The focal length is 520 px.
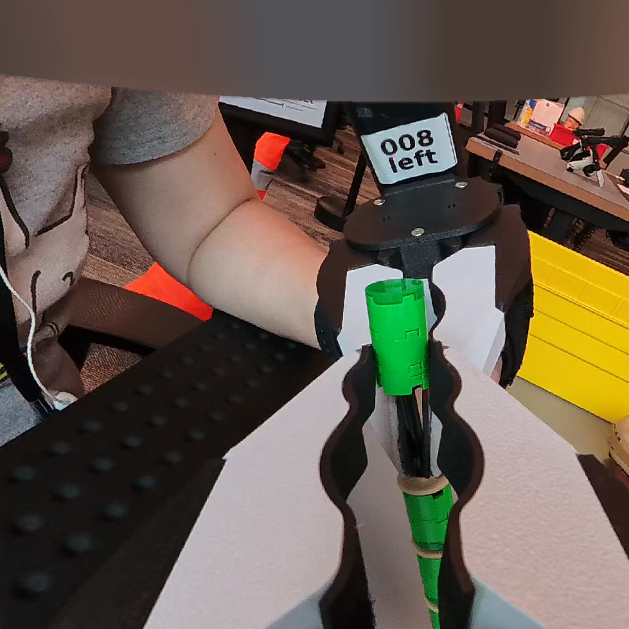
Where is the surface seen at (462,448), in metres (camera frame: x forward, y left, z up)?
(0.094, -0.029, -0.026)

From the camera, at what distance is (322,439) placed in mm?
98

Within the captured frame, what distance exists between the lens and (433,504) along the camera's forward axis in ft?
0.476

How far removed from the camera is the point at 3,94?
278 millimetres

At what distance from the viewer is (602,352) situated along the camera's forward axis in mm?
456

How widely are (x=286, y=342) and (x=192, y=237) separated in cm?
10.2

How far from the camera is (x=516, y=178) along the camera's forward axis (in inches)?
64.88

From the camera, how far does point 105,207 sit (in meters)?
2.374

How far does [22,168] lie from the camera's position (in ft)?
0.980

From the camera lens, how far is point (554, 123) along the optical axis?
12.864 ft

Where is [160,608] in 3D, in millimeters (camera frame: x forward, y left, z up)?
(68, 20, -39)

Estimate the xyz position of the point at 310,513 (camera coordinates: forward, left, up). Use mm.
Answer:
(81, 0, -32)

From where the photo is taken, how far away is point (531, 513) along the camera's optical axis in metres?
0.074
